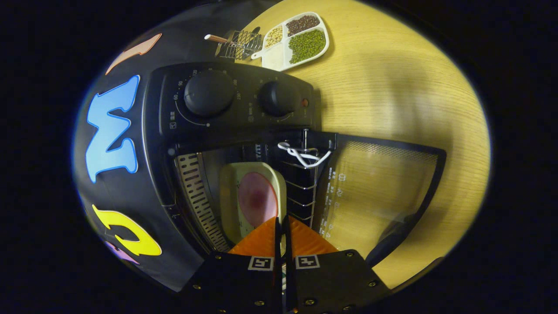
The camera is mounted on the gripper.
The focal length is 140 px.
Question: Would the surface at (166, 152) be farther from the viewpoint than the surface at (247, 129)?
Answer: no

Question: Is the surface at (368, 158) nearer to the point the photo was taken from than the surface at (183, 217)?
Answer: no

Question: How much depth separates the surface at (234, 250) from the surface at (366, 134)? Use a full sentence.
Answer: The offset in depth of the surface at (366, 134) relative to the surface at (234, 250) is 58mm.

